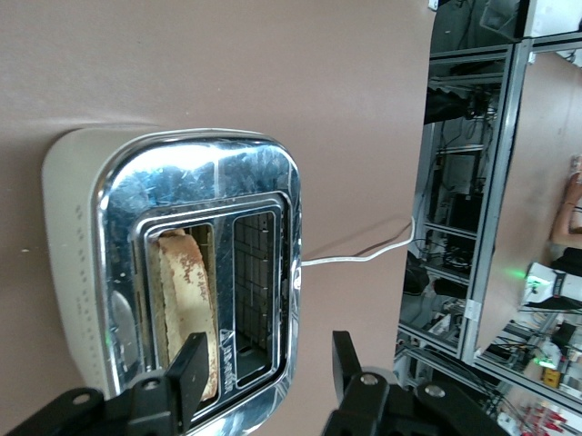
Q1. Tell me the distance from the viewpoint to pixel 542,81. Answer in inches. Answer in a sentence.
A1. From where the picture was taken, pixel 542,81 is about 48.9 in away.

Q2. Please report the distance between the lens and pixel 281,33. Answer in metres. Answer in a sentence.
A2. The estimated depth of pixel 281,33 from the camera is 0.447 m.

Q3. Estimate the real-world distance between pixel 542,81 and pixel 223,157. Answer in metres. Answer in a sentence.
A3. From pixel 542,81 to pixel 223,157 it is 1.458 m.

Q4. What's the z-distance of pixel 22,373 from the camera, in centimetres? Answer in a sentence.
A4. The camera is separated from pixel 22,373 by 32.8 cm.

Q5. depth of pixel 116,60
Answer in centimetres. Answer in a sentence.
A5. Pixel 116,60 lies at roughly 32.8 cm from the camera.

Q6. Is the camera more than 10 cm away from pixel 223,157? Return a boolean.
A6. True

